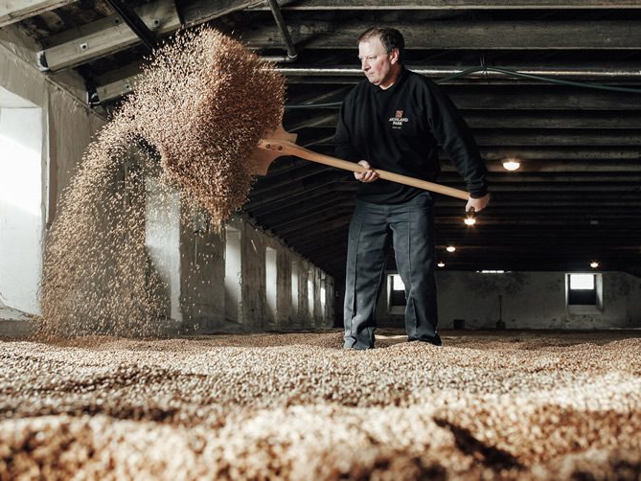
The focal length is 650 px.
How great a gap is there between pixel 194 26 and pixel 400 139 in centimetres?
173

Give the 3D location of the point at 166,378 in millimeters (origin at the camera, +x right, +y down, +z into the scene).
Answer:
(-319, 287, 1350)

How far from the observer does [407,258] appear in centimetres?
282

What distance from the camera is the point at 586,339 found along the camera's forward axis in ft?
15.4

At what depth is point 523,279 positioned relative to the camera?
19.8 metres

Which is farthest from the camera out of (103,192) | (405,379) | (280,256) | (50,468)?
(280,256)

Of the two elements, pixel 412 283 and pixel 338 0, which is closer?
pixel 412 283

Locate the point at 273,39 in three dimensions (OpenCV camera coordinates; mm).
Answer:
(-302, -1293, 4191)

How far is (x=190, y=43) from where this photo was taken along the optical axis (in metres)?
3.02

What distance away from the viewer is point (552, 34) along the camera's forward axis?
13.7 ft

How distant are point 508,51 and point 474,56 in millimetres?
239

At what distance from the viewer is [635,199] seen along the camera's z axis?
28.6ft

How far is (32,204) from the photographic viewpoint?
3.64m

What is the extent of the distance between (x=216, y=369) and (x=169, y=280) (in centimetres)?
433

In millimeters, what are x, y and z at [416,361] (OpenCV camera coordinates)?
(256, 324, 1736)

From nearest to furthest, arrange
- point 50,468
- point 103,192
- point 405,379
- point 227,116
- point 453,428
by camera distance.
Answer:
1. point 50,468
2. point 453,428
3. point 405,379
4. point 227,116
5. point 103,192

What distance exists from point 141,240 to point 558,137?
4063 mm

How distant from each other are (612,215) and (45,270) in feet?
28.4

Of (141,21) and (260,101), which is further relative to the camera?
(141,21)

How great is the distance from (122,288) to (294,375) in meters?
3.57

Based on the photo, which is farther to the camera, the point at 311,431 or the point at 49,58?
the point at 49,58

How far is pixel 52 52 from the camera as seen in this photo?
379 centimetres

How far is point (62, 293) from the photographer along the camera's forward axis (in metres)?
3.69
